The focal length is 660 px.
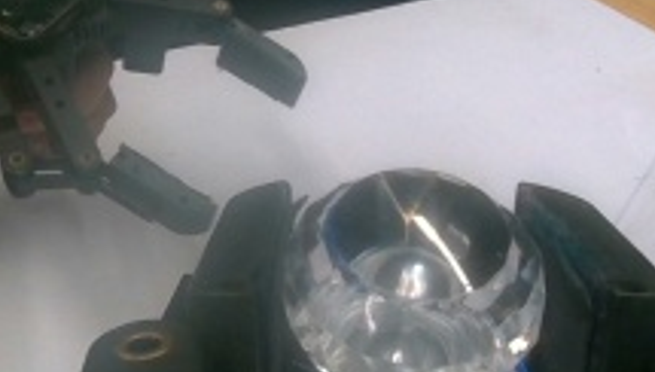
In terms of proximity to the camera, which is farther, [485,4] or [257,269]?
[485,4]

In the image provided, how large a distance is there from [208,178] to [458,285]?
0.309 meters

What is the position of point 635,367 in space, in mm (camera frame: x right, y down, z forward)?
(37, 22, 76)

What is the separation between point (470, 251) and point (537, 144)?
0.331m

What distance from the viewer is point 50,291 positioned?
31.4 cm

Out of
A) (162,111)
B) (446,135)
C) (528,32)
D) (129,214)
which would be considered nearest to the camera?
(129,214)

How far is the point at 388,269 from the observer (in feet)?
0.286

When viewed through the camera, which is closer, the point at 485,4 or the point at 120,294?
the point at 120,294

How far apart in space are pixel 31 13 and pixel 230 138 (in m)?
0.177

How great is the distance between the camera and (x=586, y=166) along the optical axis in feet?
1.244

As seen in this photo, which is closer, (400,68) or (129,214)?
(129,214)

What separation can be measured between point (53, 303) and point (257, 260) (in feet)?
0.844

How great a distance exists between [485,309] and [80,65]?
0.236 meters

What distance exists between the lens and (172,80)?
0.471 m

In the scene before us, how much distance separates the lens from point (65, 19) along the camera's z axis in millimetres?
252

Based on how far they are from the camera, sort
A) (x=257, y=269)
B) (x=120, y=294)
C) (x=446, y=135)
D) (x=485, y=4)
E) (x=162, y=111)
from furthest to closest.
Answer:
(x=485, y=4)
(x=162, y=111)
(x=446, y=135)
(x=120, y=294)
(x=257, y=269)

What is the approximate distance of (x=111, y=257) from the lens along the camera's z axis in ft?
1.088

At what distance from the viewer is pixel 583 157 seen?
0.387 metres

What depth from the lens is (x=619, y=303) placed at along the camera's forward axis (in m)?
0.074

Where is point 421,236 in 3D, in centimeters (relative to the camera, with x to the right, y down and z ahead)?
(1.3, 0.7, 8.9)

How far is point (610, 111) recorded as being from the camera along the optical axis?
1.398ft

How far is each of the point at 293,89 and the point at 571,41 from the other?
30.6 centimetres

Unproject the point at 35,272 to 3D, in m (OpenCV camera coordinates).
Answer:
(-0.143, 0.043, 0.325)
